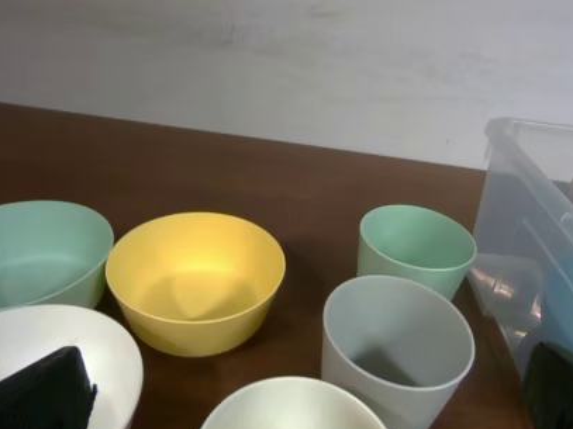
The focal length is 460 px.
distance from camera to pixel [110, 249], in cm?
34.4cm.
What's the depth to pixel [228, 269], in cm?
37.4cm.
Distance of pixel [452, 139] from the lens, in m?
0.590m.
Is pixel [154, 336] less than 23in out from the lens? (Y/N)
Y.
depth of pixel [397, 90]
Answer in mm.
569mm.
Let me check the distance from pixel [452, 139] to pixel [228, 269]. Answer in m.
0.371m.
